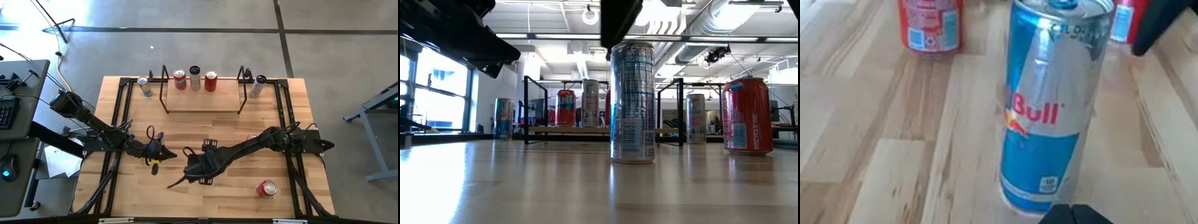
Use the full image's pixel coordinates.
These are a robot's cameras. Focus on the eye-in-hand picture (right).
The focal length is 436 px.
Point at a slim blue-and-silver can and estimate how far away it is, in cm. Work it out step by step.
Pixel: (1051, 100)
Edges: (1006, 89), (1092, 107)
Size in pixels = √((1092 − 1006)² + (107 − 89)²) = 88 px
Physical size ≈ 5.1 cm
Distance = focal length × physical size ÷ size in pixels = 436 × 5.1 ÷ 88 = 25.3 cm
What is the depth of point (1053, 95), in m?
0.237
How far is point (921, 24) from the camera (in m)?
0.411
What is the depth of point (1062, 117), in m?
0.246
